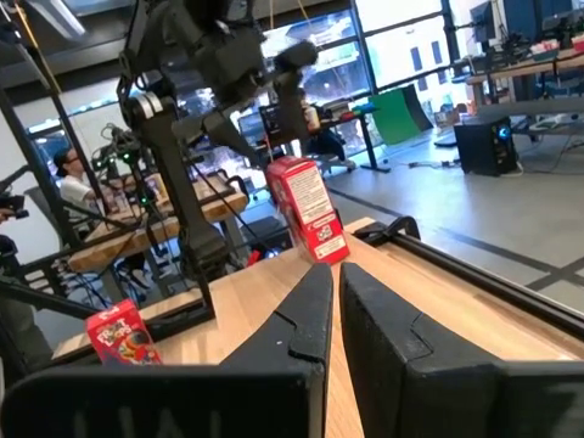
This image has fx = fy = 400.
camera to the spot at 147,68 distance pls
Answer in metres.
0.62 m
How far is it from the spot at 299,326 over to the spot at 497,153? Answer in metres.
3.67 m
How far does the spot at 363,24 lie from the point of view of this shot? Answer in metres.
4.85 m
Need depth of the spot at 15,346 from the camera. Answer in metres.
0.71 m
What's the distance to the spot at 497,153 from the camera position? Answer in metres.
3.27 m
What's the z-distance of the spot at 338,82 from the camera? Answer in metres.
5.00 m
